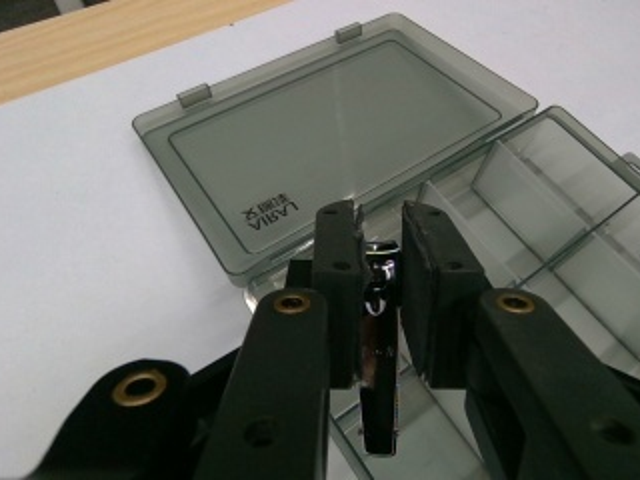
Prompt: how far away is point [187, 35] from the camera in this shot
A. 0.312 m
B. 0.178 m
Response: A

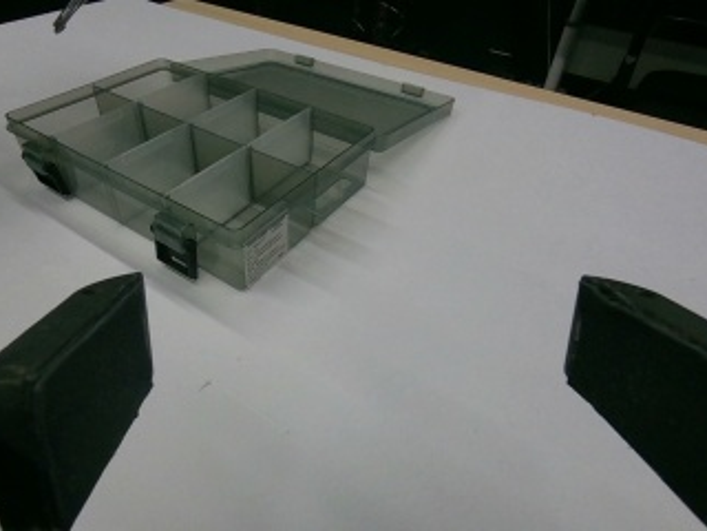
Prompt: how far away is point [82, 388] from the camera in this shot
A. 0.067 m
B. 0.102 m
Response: A

